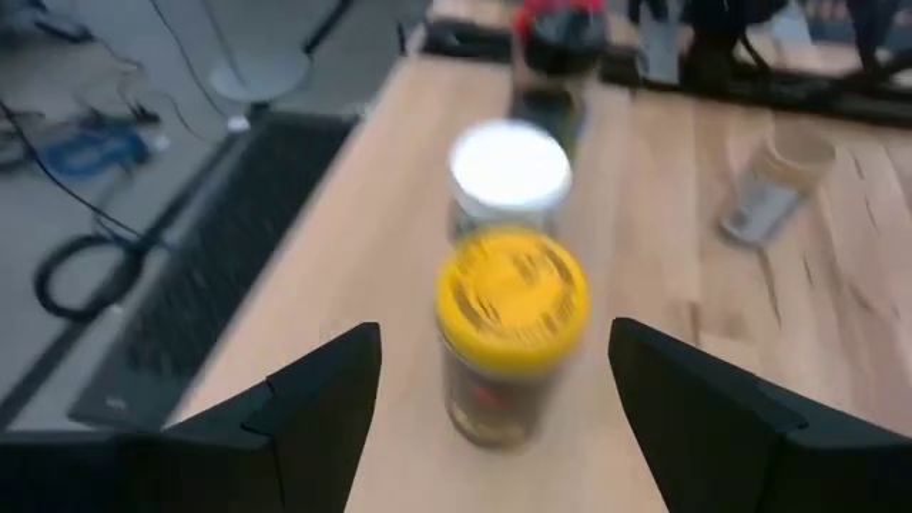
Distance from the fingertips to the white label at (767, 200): 41.6 centimeters.
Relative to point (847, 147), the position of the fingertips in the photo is lower.
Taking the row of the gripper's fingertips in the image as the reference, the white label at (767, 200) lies above it.
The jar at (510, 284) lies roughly 4.2 centimeters from the fingertips.
